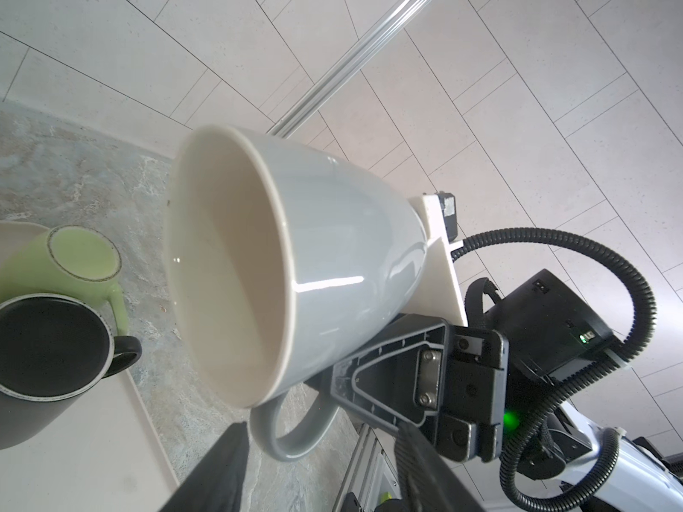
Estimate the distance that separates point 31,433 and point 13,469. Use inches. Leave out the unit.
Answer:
1.1
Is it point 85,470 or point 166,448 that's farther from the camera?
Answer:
point 166,448
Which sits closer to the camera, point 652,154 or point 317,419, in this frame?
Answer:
point 317,419
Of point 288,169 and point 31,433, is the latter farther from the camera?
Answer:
yes
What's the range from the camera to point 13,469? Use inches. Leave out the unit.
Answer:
7.9
